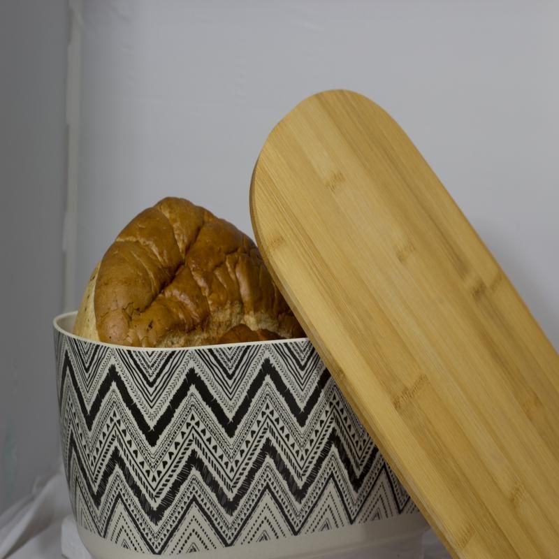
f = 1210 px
How far away from the viewer does the loaf of bread sit in meters? A rough figure will do. Tell me briefly.
The loaf of bread sits about 0.80 m away.
Would you mind estimating how wide the loaf of bread is in meters? A rough figure will do. Tell me briefly.
It's about 0.13 m across.
